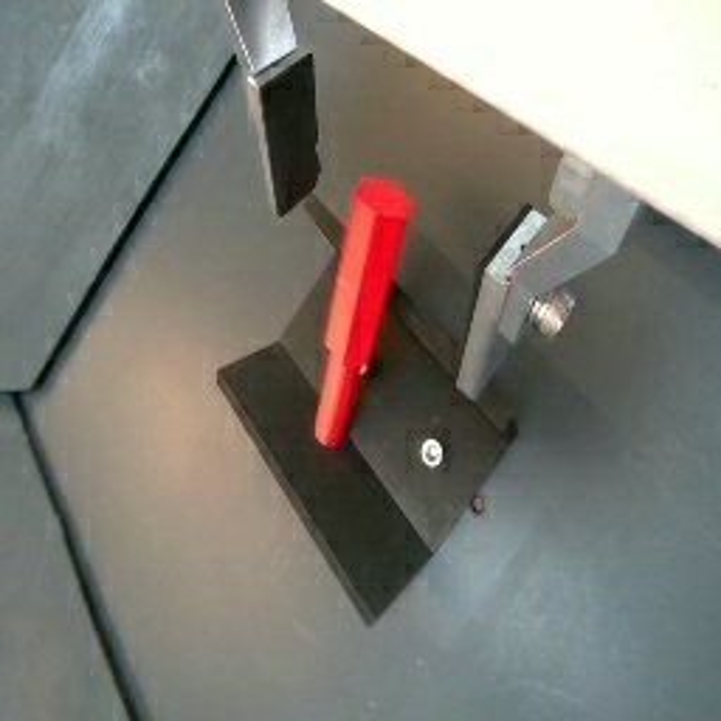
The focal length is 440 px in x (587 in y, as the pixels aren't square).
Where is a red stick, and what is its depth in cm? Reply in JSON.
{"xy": [378, 215], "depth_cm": 15.0}
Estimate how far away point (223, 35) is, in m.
0.30
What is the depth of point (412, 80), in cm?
25.5
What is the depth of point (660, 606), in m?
0.17
